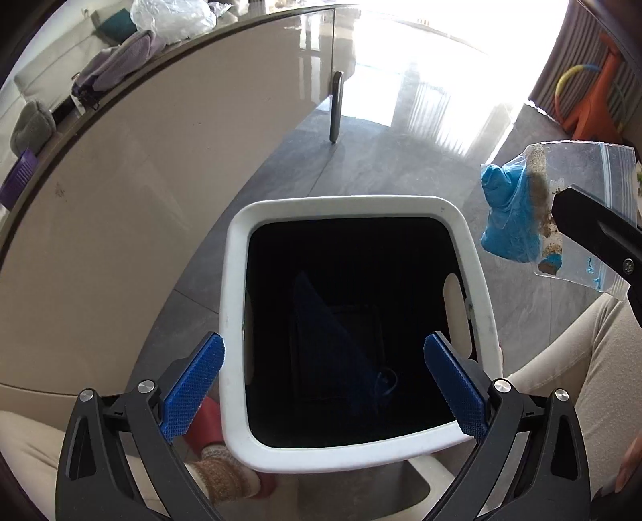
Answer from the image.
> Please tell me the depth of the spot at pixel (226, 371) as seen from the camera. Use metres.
roughly 0.14 m
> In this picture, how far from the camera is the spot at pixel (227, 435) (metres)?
roughly 0.12 m
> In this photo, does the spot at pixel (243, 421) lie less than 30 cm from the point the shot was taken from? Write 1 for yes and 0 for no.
1
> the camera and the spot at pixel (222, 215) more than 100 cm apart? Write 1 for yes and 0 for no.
0
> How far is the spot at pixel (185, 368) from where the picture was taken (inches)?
roughly 3 in
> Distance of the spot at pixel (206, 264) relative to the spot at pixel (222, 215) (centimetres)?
roughly 13 cm
